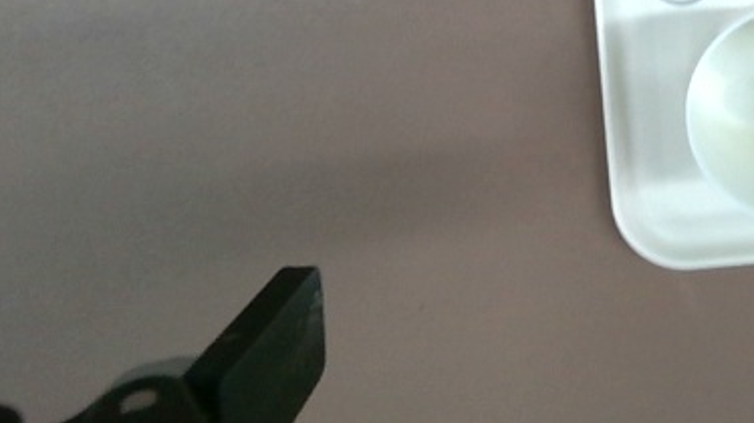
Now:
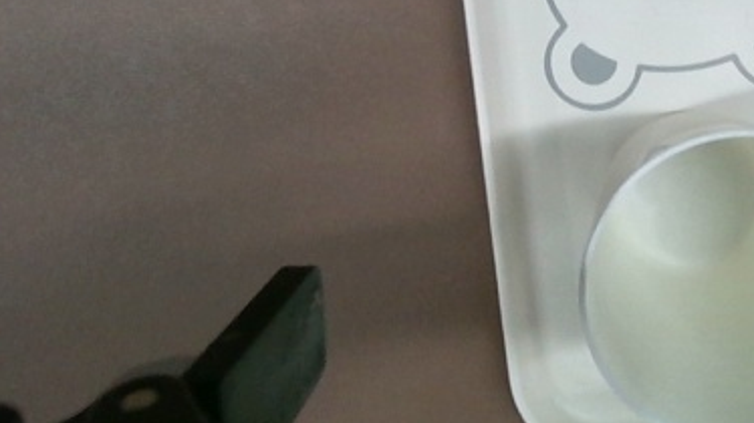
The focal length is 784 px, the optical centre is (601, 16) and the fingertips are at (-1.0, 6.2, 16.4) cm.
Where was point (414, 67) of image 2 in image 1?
out of view
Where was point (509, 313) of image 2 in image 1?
[613, 154]
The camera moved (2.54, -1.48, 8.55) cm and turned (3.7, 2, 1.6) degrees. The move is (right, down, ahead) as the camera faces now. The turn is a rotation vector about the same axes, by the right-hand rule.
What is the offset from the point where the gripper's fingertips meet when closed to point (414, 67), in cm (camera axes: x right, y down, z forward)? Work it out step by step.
Same point in image 1: out of view, so can't triangulate
Depth ~ 26.1 cm
Right of the camera = (x - centre x) * depth / focal length = (414 - 601) * 26.1 / 784 = -6.2 cm
Down from the camera = (y - centre y) * depth / focal length = (67 - 16) * 26.1 / 784 = 1.7 cm
Offset = (right, down, depth) - fingertips = (-6.2, 1.7, 26.1) - (-1.0, 6.2, 16.4) = (-5.2, -4.5, 9.7) cm
If I closed now, would that point be between the fingertips? no
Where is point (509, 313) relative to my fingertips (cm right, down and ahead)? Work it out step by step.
Same point in image 1: (613, 154)
Lens distortion: small
With the camera's turn undone = (613, 154) rotated by (-3.7, -2, -1.6) degrees = (590, 207)
Parallax in y = 207 - 313 = -106 px
Pixels from centre = 207 - 16 = 191 px
Depth = (focal length * move down - pixels from centre * move ahead) / parallax = (784 * (-1.48) - 191 * 8.55) / (-106) = (-1160.32 - 1633.05) / (-106) = -2793.37 / (-106) = 26.4 cm
Right of the camera = (x - centre x) * depth / focal length = (509 - 601) * 26.4 / 784 = -3.1 cm
Down from the camera = (y - centre y) * depth / focal length = (313 - 16) * 26.4 / 784 = 10.0 cm
Offset = (right, down, depth) - fingertips = (-3.1, 10.0, 26.4) - (-1.0, 6.2, 16.4) = (-2.1, 3.8, 10.0) cm
If I closed now, would that point be between the fingertips? no
